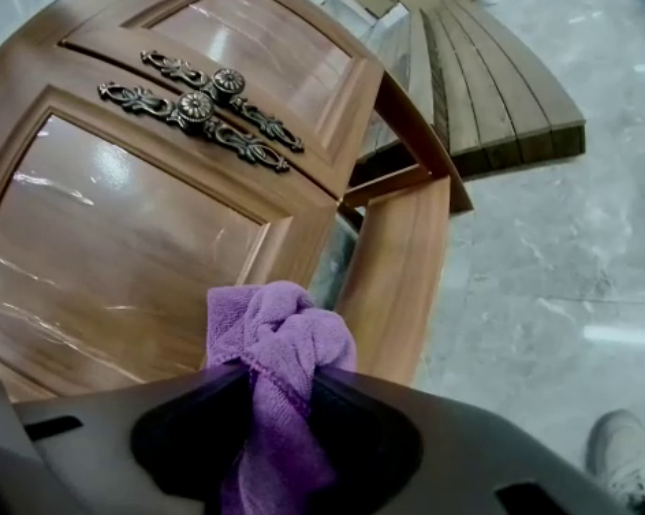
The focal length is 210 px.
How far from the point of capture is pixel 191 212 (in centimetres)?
11.4

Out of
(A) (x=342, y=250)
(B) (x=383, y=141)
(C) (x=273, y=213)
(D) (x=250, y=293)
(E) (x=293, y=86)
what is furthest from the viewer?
(A) (x=342, y=250)

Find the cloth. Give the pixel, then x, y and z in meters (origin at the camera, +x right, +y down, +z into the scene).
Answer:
[276,332], at (-0.021, 0.036, 0.093)

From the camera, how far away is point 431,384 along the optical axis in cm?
37.6

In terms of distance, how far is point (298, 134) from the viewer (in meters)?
0.158

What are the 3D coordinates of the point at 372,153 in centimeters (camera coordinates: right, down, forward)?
(14.5, -28.8, 55.1)

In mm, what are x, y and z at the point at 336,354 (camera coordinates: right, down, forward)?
(8, 48, 98)

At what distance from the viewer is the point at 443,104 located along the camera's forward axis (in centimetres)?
52.3

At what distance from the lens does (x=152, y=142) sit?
0.304ft

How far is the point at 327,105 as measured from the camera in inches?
7.40

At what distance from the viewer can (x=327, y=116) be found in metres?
0.184

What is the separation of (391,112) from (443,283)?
1.221 ft

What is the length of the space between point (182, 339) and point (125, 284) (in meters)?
0.050

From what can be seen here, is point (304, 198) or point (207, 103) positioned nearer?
point (207, 103)

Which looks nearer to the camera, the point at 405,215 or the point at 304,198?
the point at 304,198

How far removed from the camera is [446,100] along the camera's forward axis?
55.8 cm

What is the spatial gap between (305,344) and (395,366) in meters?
0.319

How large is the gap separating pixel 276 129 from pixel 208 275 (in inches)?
4.70
